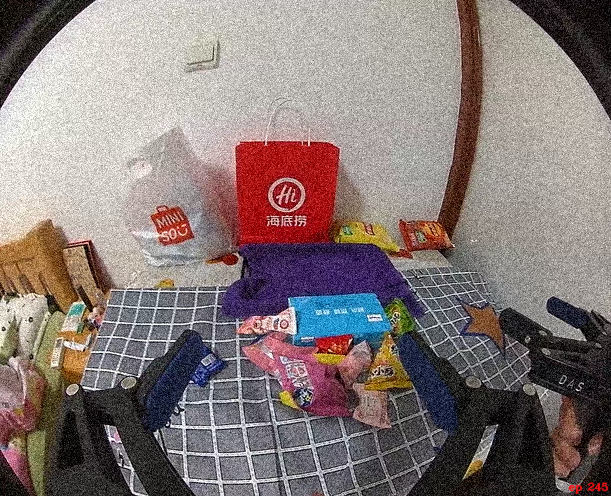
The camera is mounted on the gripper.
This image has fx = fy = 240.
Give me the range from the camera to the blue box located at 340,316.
34.8 centimetres or so.
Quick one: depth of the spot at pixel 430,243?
I'd say 66.1 centimetres.
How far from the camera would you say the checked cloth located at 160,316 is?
Maybe 38.4 centimetres.
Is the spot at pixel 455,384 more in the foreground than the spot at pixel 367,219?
yes
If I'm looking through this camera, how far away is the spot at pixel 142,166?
The depth is 35.0 centimetres.
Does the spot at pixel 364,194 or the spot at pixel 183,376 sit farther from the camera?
I'd go with the spot at pixel 364,194.
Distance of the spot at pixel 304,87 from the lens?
I'd estimate 46.1 centimetres.
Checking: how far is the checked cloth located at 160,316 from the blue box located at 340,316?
32.9 centimetres
